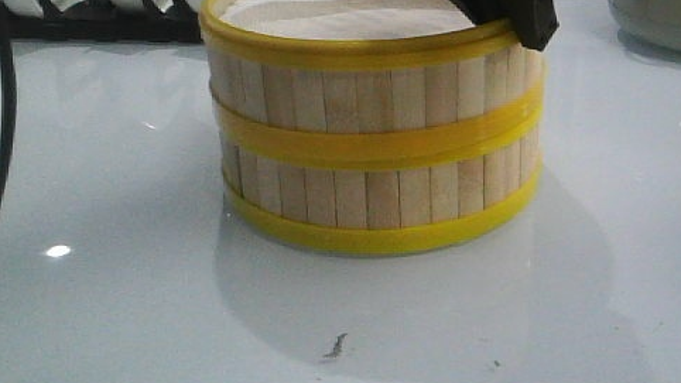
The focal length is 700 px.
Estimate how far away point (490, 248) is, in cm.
41.5
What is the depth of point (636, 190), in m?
0.476
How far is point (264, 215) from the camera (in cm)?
41.2
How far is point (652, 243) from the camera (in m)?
0.416
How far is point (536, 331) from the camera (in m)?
0.347
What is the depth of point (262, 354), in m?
0.334
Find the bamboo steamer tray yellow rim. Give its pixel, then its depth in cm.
(365, 55), 35.1 cm
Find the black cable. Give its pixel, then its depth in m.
(9, 88), 0.646 m
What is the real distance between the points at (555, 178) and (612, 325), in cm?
15.3
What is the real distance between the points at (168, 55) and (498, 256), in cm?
49.0
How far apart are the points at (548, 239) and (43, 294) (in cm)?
28.6
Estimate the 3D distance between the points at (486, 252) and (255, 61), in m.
0.172
